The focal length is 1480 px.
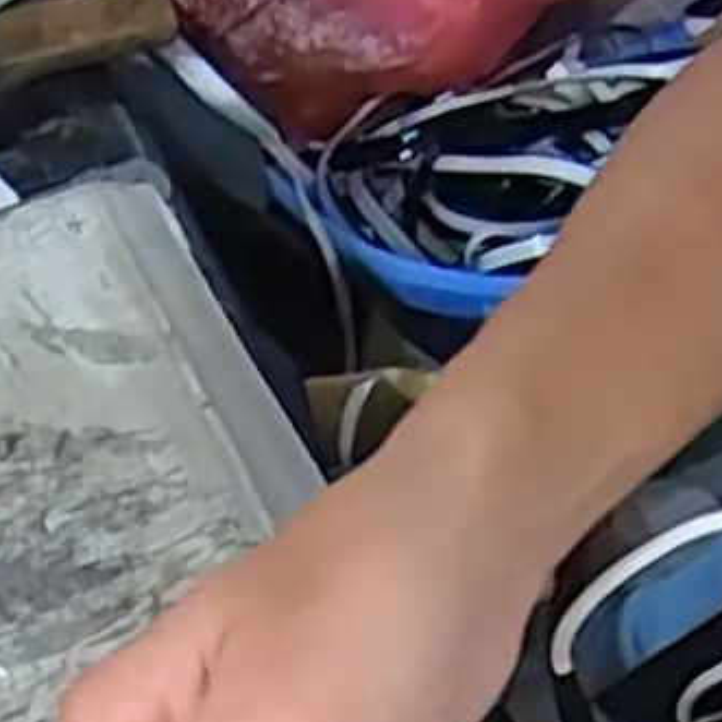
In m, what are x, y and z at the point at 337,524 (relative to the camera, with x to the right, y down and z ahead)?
(-0.004, 0.028, 0.257)

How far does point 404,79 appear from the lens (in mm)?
721

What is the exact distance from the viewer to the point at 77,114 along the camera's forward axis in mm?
495

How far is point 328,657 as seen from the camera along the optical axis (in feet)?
0.767

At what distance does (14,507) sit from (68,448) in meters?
0.021

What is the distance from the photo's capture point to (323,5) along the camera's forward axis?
2.321 ft

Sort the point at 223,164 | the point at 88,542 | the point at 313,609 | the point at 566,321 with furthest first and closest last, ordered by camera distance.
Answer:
the point at 223,164 > the point at 88,542 > the point at 566,321 > the point at 313,609

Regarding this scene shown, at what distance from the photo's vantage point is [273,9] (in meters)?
0.703

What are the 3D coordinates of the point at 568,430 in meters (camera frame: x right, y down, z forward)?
(0.040, 0.014, 0.291)

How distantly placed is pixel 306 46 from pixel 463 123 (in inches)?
3.28

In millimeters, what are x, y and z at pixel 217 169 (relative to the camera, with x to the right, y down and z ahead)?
(-51, -67, 516)

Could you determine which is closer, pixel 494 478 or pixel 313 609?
pixel 313 609

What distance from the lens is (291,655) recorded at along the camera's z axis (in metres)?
0.233

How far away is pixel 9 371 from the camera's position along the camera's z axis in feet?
1.285

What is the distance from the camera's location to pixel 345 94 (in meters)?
0.759

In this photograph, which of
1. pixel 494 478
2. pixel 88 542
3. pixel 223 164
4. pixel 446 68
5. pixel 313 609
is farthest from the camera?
pixel 446 68

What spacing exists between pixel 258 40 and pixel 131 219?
0.296 meters

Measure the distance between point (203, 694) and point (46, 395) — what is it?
0.543 feet

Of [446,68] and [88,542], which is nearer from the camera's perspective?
[88,542]

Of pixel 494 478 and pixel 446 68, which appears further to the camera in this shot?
pixel 446 68

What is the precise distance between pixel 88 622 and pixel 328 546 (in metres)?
0.112

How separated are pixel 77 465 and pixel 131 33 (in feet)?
0.641

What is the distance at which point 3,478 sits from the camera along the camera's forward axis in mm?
369
